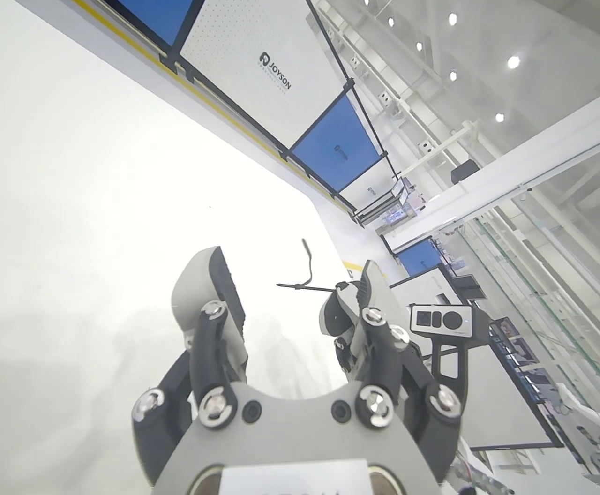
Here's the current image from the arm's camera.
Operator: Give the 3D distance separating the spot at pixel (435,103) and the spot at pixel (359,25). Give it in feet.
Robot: 7.7
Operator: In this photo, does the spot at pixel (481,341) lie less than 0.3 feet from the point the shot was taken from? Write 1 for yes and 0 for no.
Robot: 0
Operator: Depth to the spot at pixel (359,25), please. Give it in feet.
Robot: 14.2
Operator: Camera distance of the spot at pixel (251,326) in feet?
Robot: 0.9
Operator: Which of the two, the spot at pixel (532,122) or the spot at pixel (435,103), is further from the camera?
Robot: spot at pixel (435,103)
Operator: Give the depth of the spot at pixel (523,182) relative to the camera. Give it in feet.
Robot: 8.0
